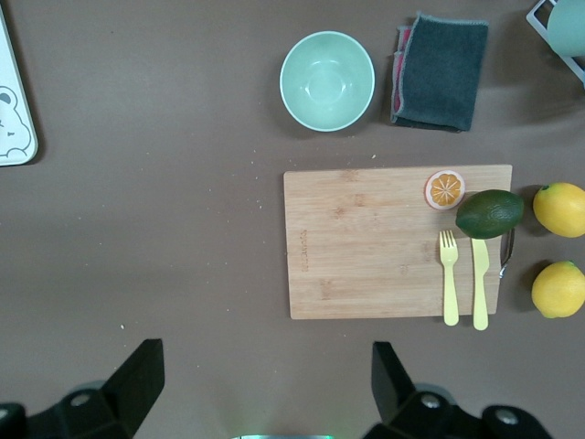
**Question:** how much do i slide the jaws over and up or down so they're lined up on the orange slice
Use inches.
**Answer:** Right 9.1 inches, up 2.8 inches.

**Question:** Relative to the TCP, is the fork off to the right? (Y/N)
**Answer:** Y.

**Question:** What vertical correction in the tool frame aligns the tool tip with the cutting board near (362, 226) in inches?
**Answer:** Up 0.4 inches.

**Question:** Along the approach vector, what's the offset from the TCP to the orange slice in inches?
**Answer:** 13.8 inches.

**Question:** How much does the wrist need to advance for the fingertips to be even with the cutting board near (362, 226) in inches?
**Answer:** 14.5 inches.

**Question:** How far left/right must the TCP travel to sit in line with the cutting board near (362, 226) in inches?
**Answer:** Right 4.5 inches.

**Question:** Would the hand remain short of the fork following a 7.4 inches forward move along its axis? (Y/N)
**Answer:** Y.

